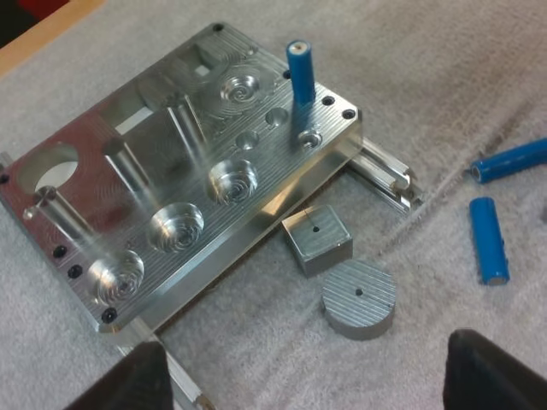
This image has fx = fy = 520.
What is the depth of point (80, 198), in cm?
39.3
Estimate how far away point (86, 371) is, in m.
0.38
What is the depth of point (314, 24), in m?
0.55
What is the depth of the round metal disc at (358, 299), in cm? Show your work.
Real span ≈ 5.2 cm
Endpoints: (351, 337), (366, 263)
Span in pixels = √((366 − 351)² + (337 − 263)²) = 76 px
Depth = focal length × real span / span in pixels = 520 × 5.2 / 76 = 35.6 cm
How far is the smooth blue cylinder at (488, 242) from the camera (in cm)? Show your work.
Real span ≈ 6.7 cm
Endpoints: (480, 197), (496, 284)
Span in pixels = √((496 − 480)² + (284 − 197)²) = 88 px
Depth = focal length × real span / span in pixels = 520 × 6.7 / 88 = 39.6 cm
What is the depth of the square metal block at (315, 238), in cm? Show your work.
Real span ≈ 4.1 cm
Endpoints: (293, 250), (344, 225)
Span in pixels = √((344 − 293)² + (250 − 225)²) = 57 px
Depth = focal length × real span / span in pixels = 520 × 4.1 / 57 = 37.4 cm
